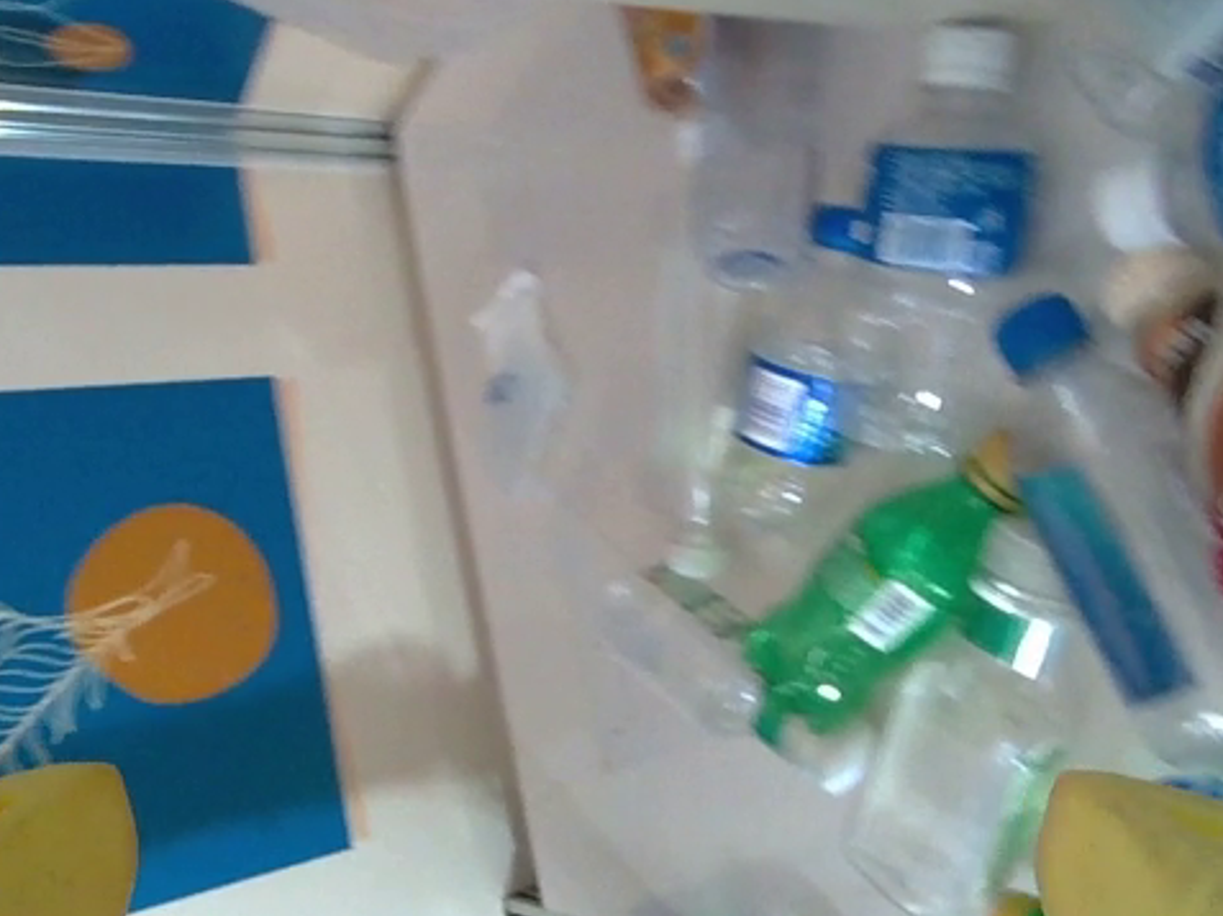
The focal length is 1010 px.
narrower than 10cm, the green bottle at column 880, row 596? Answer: yes
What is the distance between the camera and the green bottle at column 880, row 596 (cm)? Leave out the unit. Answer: 41.1
